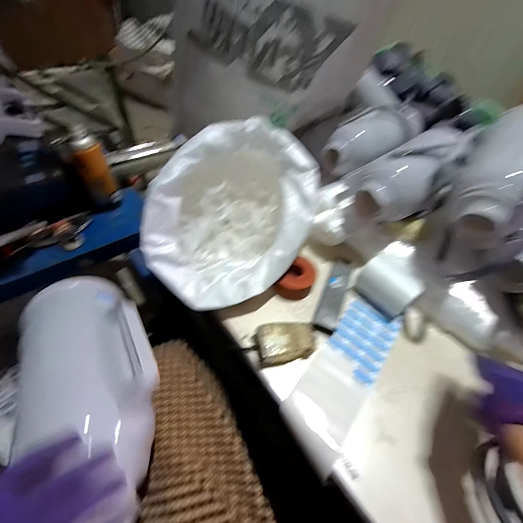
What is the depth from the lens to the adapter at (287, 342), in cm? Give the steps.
Opposite edges: (254, 345), (315, 345)
Real size across the line of sight ≈ 11.6 cm
Apparent size = 315 - 254 = 61 px
Focal length ≈ 260 px
Depth = focal length * real size / apparent size = 260 * 11.6 / 61 = 49.4 cm
